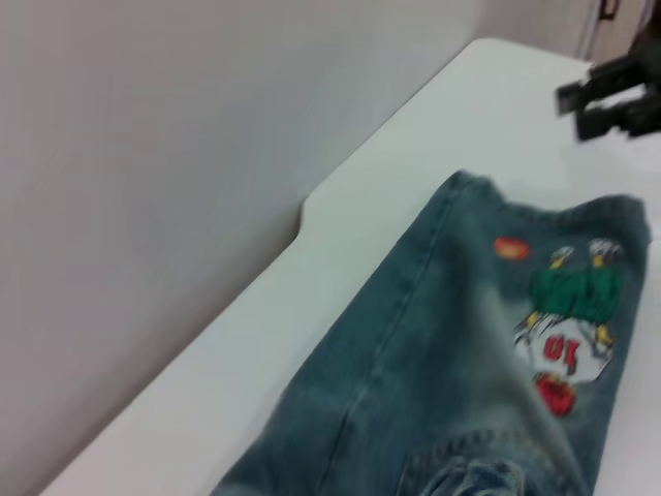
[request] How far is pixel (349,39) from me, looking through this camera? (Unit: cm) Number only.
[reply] 51.5
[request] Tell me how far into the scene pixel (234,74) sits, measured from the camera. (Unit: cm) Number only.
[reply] 40.6
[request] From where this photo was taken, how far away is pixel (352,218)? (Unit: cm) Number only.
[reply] 53.7
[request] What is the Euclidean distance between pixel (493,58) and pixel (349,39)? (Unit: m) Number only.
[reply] 0.290
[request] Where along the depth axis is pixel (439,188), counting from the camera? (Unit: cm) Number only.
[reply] 54.7
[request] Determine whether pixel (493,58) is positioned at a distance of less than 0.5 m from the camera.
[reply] No
